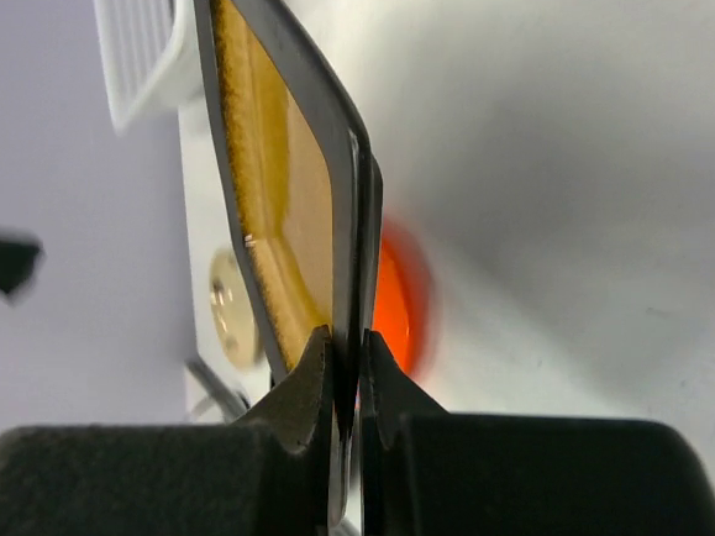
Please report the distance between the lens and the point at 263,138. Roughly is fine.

19 cm.

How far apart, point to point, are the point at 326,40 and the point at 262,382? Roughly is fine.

39 cm.

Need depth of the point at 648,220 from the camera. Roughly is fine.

20 cm.

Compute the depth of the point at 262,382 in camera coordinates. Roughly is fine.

58 cm.

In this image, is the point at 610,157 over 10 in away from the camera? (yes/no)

No.

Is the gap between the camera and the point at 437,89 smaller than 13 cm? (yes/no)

No.

